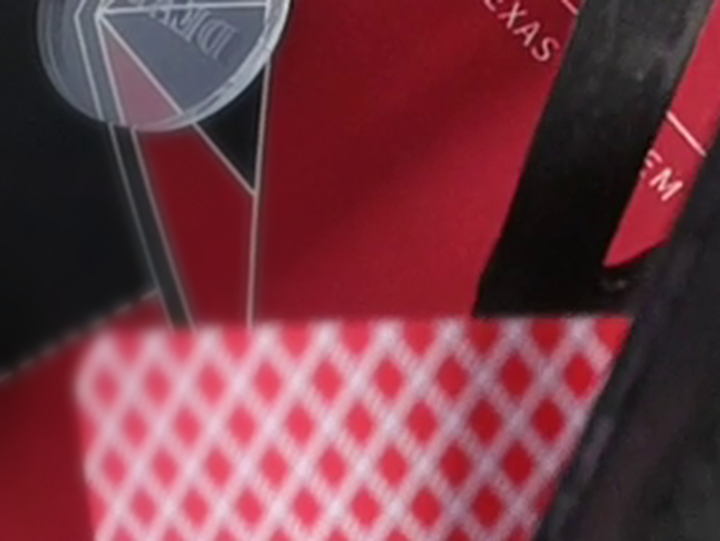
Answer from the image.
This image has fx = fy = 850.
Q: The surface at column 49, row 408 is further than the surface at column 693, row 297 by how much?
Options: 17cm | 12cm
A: 17cm
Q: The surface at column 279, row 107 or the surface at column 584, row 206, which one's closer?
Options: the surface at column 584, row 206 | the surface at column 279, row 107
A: the surface at column 584, row 206
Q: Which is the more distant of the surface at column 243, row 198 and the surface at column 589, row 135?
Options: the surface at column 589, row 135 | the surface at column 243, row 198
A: the surface at column 243, row 198
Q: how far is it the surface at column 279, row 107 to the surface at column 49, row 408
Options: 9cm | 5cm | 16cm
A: 9cm
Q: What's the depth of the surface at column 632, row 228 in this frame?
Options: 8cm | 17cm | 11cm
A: 17cm
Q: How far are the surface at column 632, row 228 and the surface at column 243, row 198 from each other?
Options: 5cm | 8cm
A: 8cm
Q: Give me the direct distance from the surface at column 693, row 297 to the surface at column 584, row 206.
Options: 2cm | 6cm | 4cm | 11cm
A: 6cm
